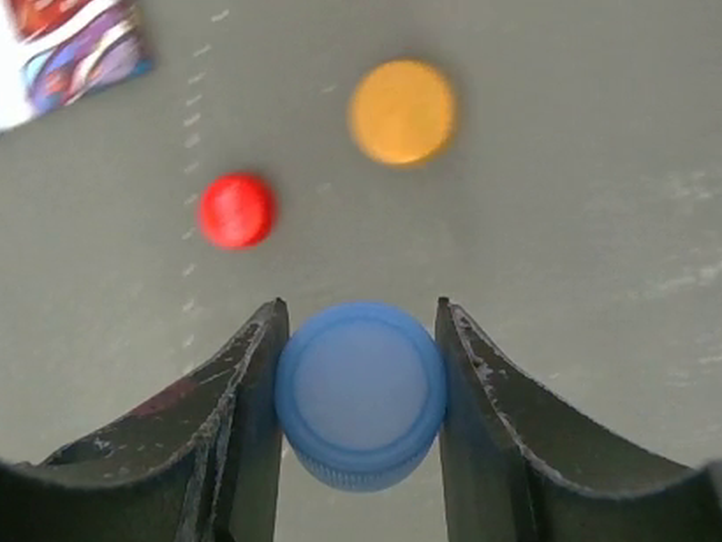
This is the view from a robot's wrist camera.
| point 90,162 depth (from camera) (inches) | 11.9 |
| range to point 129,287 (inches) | 11.9 |
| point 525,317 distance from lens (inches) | 10.2 |
